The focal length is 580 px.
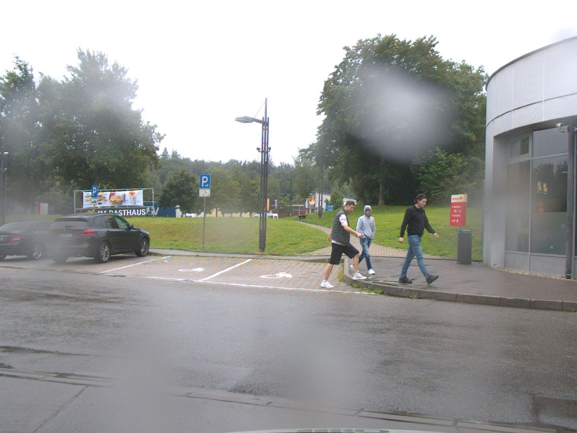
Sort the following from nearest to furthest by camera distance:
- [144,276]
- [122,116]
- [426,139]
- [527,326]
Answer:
[527,326] < [144,276] < [426,139] < [122,116]

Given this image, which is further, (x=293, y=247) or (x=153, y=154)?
(x=153, y=154)

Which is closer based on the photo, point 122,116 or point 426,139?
point 426,139

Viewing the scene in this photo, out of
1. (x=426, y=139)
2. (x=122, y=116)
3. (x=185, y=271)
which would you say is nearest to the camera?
(x=185, y=271)

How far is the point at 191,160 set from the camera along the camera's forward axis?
25305 mm

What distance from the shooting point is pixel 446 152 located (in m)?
40.1

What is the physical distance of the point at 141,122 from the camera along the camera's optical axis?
2214 inches

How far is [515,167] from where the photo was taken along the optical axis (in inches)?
657

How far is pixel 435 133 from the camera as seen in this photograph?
45365mm

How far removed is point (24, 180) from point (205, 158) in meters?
34.0

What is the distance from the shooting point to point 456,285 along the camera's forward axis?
457 inches

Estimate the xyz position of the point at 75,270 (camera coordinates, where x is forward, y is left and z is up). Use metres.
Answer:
(18.15, 6.51, -1.58)

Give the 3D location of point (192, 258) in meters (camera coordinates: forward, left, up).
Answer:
(21.77, 3.57, -1.50)

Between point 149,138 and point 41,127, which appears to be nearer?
point 149,138

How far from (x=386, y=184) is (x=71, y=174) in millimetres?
33550

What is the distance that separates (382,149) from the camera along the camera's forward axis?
44139 mm

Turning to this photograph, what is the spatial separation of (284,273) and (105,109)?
38366 millimetres

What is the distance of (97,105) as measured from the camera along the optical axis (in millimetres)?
49474

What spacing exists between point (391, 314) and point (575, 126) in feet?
25.3

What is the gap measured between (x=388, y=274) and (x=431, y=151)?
31073mm

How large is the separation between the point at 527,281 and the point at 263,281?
6.16 metres

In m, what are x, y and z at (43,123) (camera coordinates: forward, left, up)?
(53.16, 22.00, 7.97)

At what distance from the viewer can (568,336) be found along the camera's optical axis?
7503 millimetres
